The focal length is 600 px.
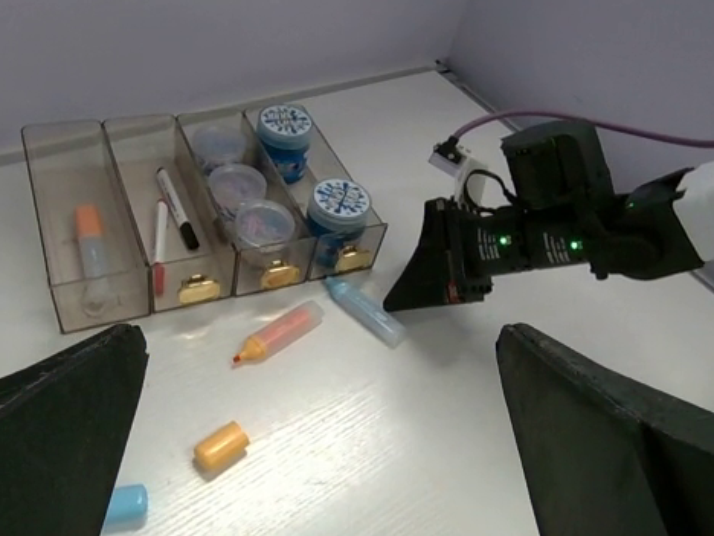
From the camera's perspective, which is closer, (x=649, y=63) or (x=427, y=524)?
(x=427, y=524)

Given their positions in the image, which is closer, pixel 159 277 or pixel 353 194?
pixel 159 277

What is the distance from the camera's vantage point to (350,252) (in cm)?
60.7

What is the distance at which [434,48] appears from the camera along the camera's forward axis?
3.323 ft

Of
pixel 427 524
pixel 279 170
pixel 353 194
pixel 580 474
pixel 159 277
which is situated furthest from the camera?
pixel 279 170

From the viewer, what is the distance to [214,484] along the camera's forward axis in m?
0.456

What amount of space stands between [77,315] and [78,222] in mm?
122

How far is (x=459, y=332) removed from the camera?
0.619 metres

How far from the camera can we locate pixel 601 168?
465 mm

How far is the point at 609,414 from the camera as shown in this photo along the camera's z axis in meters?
0.090

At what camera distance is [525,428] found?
0.434 ft

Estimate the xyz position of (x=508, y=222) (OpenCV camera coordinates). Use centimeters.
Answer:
(12.9, -3.9, 51.0)

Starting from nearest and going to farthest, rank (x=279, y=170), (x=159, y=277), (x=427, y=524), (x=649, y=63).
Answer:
1. (x=427, y=524)
2. (x=159, y=277)
3. (x=279, y=170)
4. (x=649, y=63)

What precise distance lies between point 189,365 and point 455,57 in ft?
2.473

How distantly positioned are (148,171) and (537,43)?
60.3cm

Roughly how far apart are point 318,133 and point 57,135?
282 millimetres

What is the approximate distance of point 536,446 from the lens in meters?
0.124

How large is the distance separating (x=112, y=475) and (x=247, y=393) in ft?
1.286

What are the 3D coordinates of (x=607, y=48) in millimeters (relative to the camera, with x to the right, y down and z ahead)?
(342, -300, 819)

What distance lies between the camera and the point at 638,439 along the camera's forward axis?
81 mm

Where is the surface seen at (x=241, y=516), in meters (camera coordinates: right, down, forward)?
(-0.087, 0.187, 0.445)

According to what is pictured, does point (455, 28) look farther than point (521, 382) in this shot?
Yes

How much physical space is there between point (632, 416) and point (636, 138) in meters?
0.843
